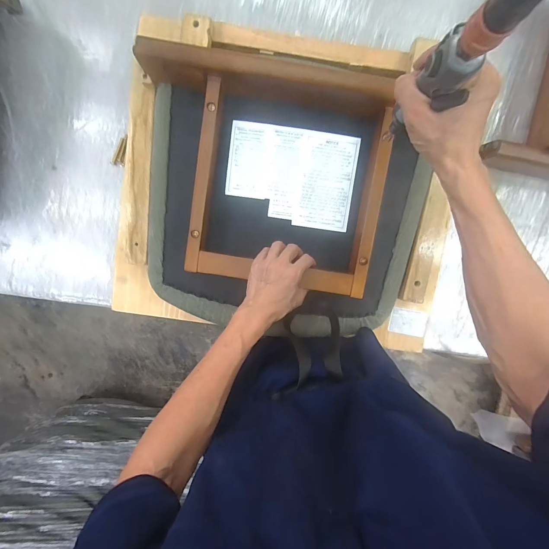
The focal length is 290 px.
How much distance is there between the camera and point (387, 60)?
450 mm

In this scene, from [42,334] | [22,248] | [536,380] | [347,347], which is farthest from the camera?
[42,334]

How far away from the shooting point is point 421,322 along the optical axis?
1.858ft

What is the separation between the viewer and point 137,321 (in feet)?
4.293

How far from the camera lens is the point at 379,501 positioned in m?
0.200

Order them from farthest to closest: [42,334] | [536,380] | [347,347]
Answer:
[42,334], [347,347], [536,380]

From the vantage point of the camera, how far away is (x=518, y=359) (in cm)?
27.8

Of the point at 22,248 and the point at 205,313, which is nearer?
the point at 205,313

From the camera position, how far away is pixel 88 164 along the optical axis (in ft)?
1.786

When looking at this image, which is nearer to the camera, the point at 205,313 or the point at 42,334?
the point at 205,313

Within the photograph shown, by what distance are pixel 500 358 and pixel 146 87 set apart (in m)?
0.615

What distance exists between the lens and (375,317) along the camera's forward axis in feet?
1.720

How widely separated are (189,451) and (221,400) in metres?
0.063

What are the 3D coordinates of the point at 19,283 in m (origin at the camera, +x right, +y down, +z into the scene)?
(-0.498, 0.018, 0.571)

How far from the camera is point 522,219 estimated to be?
22.38 inches

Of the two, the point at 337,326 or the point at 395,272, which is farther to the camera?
the point at 395,272

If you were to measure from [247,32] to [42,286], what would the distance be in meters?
0.583

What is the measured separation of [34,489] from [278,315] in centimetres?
87.6

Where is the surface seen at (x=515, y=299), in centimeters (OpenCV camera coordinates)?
(22.8, 2.4, 27.7)

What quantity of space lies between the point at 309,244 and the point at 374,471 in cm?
34.8

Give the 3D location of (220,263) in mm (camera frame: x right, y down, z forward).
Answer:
(-87, -18, 470)

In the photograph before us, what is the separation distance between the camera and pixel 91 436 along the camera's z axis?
99.2 centimetres

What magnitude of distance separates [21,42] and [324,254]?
65.7 centimetres
